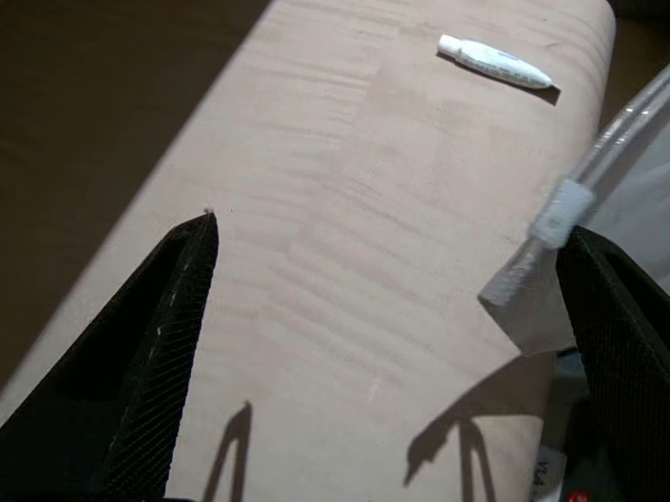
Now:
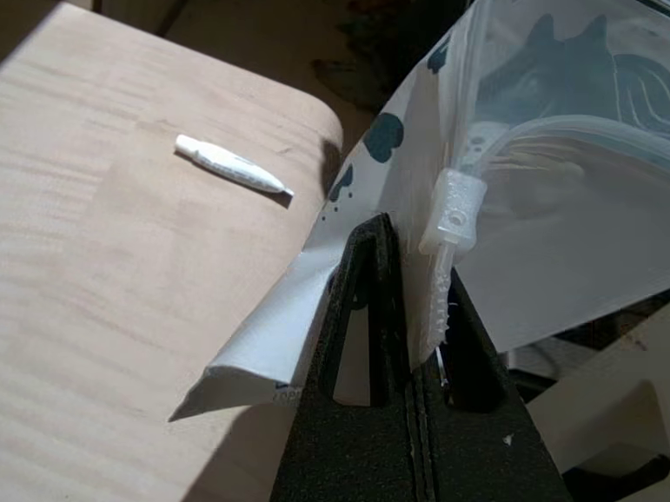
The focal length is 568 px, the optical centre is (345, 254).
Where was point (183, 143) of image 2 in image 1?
[446, 43]
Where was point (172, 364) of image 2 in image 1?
[440, 253]
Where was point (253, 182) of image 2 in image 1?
[518, 79]
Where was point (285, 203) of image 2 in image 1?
[552, 99]
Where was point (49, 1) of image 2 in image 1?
out of view
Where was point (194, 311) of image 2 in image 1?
[460, 205]
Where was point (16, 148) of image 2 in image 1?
[297, 60]
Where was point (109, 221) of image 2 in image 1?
[379, 122]
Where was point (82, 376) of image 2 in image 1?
[361, 258]
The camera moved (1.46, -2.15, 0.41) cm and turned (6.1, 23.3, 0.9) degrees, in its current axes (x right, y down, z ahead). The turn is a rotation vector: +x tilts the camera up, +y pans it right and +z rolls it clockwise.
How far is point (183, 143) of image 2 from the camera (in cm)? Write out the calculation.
In image 1: (446, 43)
Lens distortion: small
With the camera's turn undone = (446, 43) rotated by (-6.1, -23.3, -0.9) degrees = (209, 108)
Shift in y = 108 - 143 = -35 px
Pixels from centre = 108 - 254 = -146 px
Depth = (focal length · move down - pixels from centre · move ahead) / shift = (568 · (-2.15) - (-146) · 0.41) / (-35) = (-1221.2 - (-59.86)) / (-35) = -1161.34 / (-35) = 33.2 cm
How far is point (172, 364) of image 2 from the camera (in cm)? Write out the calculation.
In image 1: (440, 253)
Lens distortion: small
With the camera's turn undone = (440, 253) rotated by (-6.1, -23.3, -0.9) degrees = (206, 315)
Shift in y = 315 - 364 = -49 px
Pixels from centre = 315 - 254 = 61 px
Depth = (focal length · move down - pixels from centre · move ahead) / shift = (568 · (-2.15) - 61 · 0.41) / (-49) = (-1221.2 - 25.01) / (-49) = -1246.21 / (-49) = 25.4 cm
